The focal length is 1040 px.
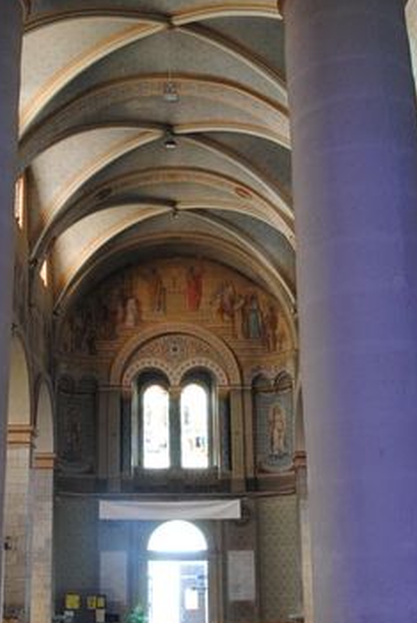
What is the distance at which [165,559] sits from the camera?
25.3m

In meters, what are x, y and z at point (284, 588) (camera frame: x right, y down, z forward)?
(1.76, 6.42, 24.81)

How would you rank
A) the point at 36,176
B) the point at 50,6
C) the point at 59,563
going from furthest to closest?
the point at 59,563, the point at 36,176, the point at 50,6

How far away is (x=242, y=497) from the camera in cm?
2522

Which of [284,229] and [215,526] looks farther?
[215,526]

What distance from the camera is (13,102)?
561 centimetres

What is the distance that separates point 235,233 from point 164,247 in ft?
9.77

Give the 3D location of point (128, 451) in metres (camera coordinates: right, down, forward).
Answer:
(-1.97, 3.42, 25.65)

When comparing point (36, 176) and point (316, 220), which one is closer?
point (316, 220)

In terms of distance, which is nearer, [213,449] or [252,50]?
[252,50]

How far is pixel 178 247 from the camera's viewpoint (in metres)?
25.8

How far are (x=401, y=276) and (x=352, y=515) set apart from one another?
3.93 feet

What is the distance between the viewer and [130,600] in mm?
24713

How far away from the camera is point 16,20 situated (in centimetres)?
577

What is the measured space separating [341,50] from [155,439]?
2110 centimetres

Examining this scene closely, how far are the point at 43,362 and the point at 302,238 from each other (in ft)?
55.6

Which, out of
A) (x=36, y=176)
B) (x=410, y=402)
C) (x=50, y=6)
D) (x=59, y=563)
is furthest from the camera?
(x=59, y=563)

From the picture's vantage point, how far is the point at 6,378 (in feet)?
17.1

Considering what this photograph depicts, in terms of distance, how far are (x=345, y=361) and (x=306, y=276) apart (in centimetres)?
55

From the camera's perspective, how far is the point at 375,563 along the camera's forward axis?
15.9ft

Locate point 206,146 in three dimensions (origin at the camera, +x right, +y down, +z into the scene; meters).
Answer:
(-0.03, -2.93, 18.28)

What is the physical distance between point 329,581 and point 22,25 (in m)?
3.46

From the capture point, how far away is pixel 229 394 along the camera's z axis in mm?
26052
